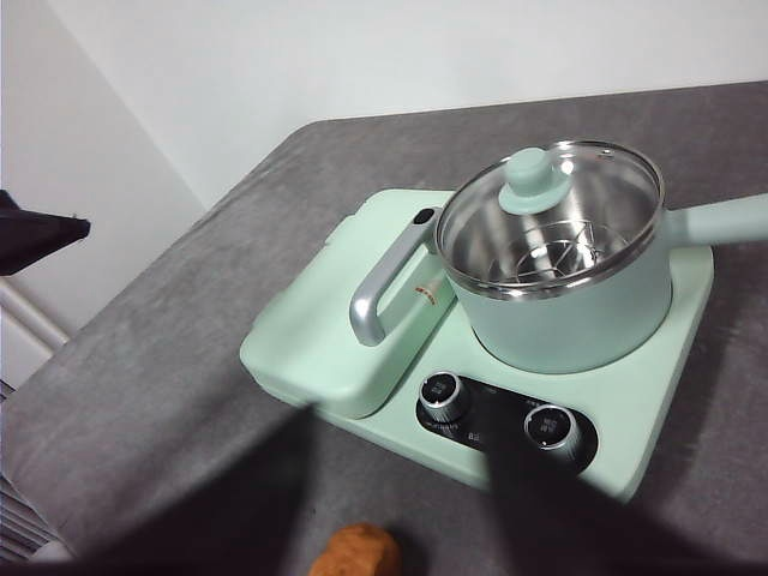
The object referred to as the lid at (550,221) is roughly 15cm long.
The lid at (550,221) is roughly 10cm across.
